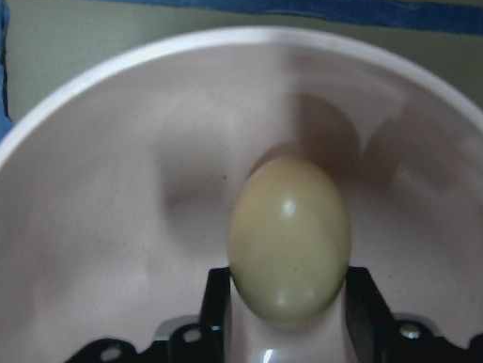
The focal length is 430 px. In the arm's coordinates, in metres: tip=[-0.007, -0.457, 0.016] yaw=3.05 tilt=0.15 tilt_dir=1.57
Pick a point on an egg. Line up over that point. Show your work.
Egg: at (289, 240)
Spot straight below the gripper: (287, 294)
Offset right in the image ≈ -0.001 m
Offset up in the image ≈ 0.030 m
Image right, in the arm's axes = (cos(yaw), sin(yaw)) = (cos(3.05), sin(3.05)) = (-0.996, 0.091)
Image up, in the arm's axes = (-sin(yaw), cos(yaw)) = (-0.091, -0.996)
Move = offset right * image right + offset up * image up = -0.001 * (-0.996, 0.091) + 0.030 * (-0.091, -0.996) = (-0.002, -0.030) m
New position = tip + move = (-0.007, -0.457) + (-0.002, -0.030) = (-0.009, -0.487) m
Distance to move = sqrt((-0.002)^2 + (-0.030)^2) = 0.030 m
Lined up already (within 0.02 m)? 0.030 >= 0.02, so no
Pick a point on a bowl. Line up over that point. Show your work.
Bowl: at (91, 231)
Spot straight below the gripper: (287, 294)
Offset right in the image ≈ -0.067 m
Offset up in the image ≈ 0.029 m
Image right, in the arm's axes = (cos(yaw), sin(yaw)) = (cos(3.05), sin(3.05)) = (-0.996, 0.091)
Image up, in the arm's axes = (-sin(yaw), cos(yaw)) = (-0.091, -0.996)
Move = offset right * image right + offset up * image up = -0.067 * (-0.996, 0.091) + 0.029 * (-0.091, -0.996) = (0.064, -0.035) m
New position = tip + move = (-0.007, -0.457) + (0.064, -0.035) = (0.057, -0.492) m
Distance to move = sqrt(0.064^2 + (-0.035)^2) = 0.073 m
Lined up already (within 0.02 m)? 0.073 >= 0.02, so no
